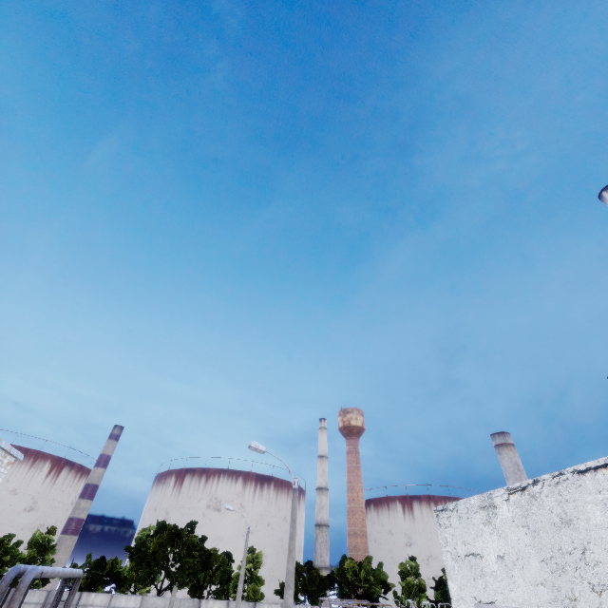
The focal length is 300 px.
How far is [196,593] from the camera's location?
3741 cm

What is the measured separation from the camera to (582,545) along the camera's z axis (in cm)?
745

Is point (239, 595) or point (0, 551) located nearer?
point (239, 595)

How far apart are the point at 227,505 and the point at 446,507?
2194 cm

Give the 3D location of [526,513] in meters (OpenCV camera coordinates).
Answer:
(6.54, 6.15, 8.93)

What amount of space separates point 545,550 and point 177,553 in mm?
39667

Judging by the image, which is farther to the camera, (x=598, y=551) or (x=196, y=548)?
(x=196, y=548)

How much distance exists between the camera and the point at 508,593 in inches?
352

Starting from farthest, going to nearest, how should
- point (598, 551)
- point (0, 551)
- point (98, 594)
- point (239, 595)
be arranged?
point (0, 551), point (98, 594), point (239, 595), point (598, 551)

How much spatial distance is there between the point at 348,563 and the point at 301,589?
6.91 m

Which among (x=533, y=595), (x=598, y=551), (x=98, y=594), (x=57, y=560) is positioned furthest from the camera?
(x=57, y=560)

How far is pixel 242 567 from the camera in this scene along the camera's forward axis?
24719mm

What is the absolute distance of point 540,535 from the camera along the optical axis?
8445mm

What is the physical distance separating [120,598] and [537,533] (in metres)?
40.7

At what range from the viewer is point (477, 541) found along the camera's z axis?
10.3 m

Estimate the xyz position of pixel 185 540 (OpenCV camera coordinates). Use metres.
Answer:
(-13.79, 27.52, 35.44)

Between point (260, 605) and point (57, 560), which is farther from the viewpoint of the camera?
point (57, 560)

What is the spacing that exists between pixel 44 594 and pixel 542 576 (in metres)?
43.3

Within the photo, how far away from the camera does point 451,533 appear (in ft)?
37.7

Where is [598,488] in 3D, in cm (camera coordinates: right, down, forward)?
(716, 448, 738)

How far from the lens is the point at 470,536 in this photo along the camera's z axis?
10648 millimetres

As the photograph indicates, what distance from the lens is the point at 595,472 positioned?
752 centimetres

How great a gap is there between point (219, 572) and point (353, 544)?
39868mm
